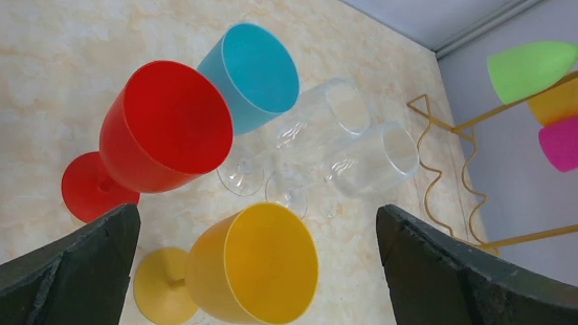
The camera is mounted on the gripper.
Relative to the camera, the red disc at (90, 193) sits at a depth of 0.38 meters.
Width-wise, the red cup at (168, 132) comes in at 0.07 meters.
